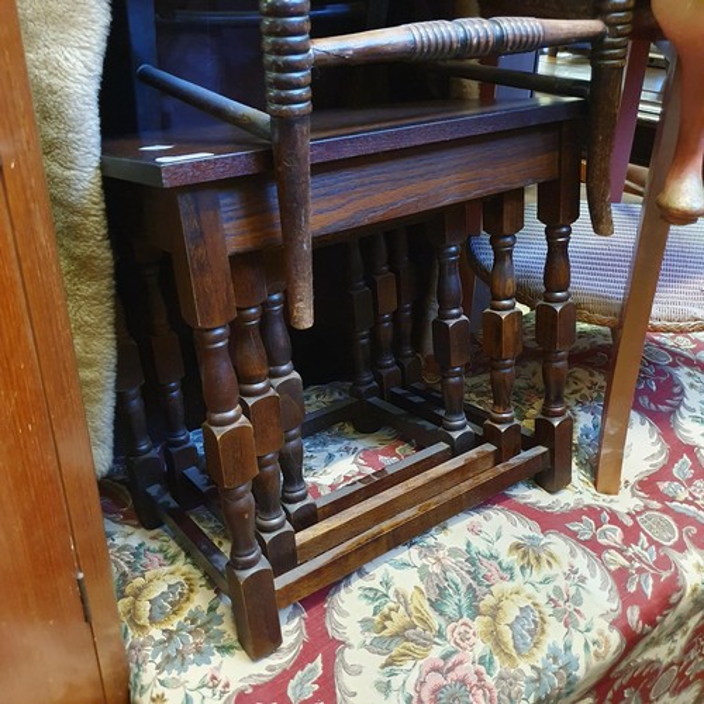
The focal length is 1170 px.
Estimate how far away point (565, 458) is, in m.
1.522
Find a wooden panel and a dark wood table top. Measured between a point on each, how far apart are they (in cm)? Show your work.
Wooden panel: pixel (393, 185), depth ~ 122.0 cm
Dark wood table top: pixel (325, 138), depth ~ 114.9 cm
Gap across the image ~ 7.8 cm
Depth gap = 122.0 - 114.9 = 7.1 cm
Straight-line distance = sqrt(gap across the image**2 + depth gap**2) = sqrt(7.8**2 + 7.1**2) = 10.5 cm
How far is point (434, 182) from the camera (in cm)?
125.5
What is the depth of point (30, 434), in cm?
107.9
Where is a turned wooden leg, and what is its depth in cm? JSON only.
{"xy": [224, 413], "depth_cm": 118.2}
